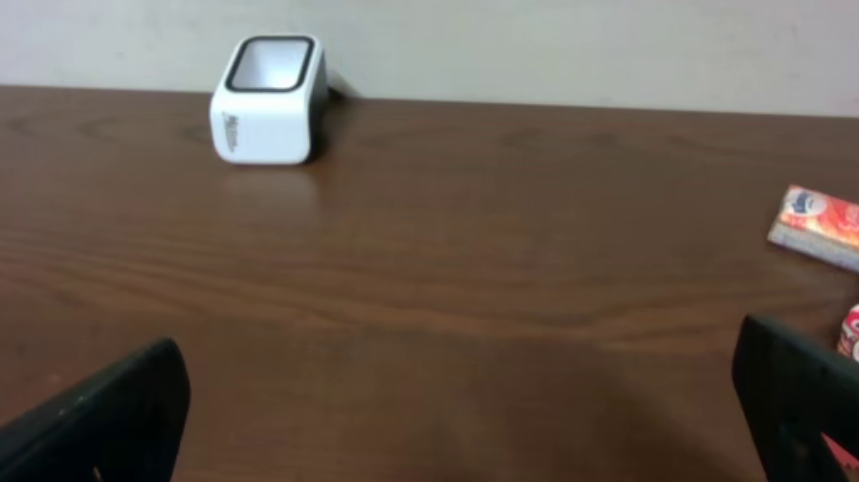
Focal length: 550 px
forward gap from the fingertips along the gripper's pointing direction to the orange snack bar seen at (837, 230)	10 in
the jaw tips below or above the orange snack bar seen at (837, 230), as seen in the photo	Below
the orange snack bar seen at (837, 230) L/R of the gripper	Right
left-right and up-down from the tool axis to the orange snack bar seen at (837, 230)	10 in to the right / 4 in down
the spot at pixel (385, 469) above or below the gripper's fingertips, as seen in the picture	Below
